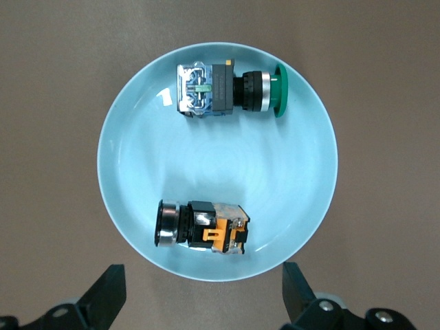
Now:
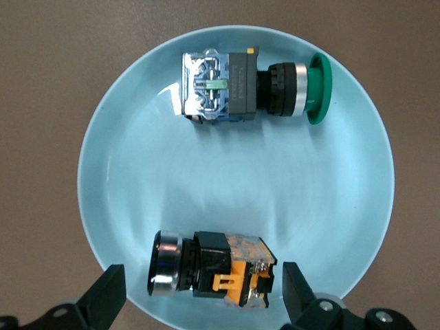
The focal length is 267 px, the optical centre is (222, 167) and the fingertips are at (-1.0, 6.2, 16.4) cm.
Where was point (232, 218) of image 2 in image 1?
[216, 191]
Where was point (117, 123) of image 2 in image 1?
[126, 117]
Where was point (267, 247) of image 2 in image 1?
[244, 211]
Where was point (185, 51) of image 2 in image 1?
[179, 63]
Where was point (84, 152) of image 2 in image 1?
[101, 140]
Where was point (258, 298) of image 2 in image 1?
[236, 247]
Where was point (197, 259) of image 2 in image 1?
[191, 219]
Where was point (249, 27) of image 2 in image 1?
[227, 44]
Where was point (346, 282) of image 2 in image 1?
[303, 236]
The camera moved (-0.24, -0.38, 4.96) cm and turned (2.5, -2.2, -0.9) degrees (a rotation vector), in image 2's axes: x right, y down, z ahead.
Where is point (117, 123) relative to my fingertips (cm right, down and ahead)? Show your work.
In image 1: (126, 117)
Lens distortion: small
Without the rotation = (126, 117) rotated by (-2.5, 2.2, 0.9) degrees = (139, 128)
Shift in x = 139 - 117 = 22 px
Pixels from centre = 139 - 222 = -83 px
Depth = (focal length × move right - pixels from centre × move ahead) / shift = (267 × (-0.24) - (-83) × 4.96) / 22 = (-64.08 - (-411.68)) / 22 = 347.6 / 22 = 15.8 cm
Right of the camera = (x - centre x) × depth / focal length = (117 - 222) × 15.8 / 267 = -6.2 cm
Down from the camera = (y - centre y) × depth / focal length = (123 - 167) × 15.8 / 267 = -2.6 cm
Offset = (right, down, depth) - fingertips = (-6.2, -2.6, 15.8) - (-1.0, 6.2, 16.4) = (-5.2, -8.8, -0.6) cm
Between the fingers? no
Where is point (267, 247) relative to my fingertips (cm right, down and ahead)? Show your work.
In image 1: (244, 211)
Lens distortion: small
Without the rotation = (244, 211) rotated by (-2.5, 2.2, 0.9) degrees = (254, 224)
Shift in y = 224 - 247 = -23 px
Pixels from centre = 224 - 167 = 57 px
Depth = (focal length × move down - pixels from centre × move ahead) / shift = (267 × (-0.38) - 57 × 4.96) / (-23) = (-101.46 - 282.72) / (-23) = -384.18 / (-23) = 16.7 cm
Right of the camera = (x - centre x) × depth / focal length = (267 - 222) × 16.7 / 267 = 2.8 cm
Down from the camera = (y - centre y) × depth / focal length = (247 - 167) × 16.7 / 267 = 5.0 cm
Offset = (right, down, depth) - fingertips = (2.8, 5.0, 16.7) - (-1.0, 6.2, 16.4) = (3.8, -1.2, 0.3) cm
Between the fingers? maybe
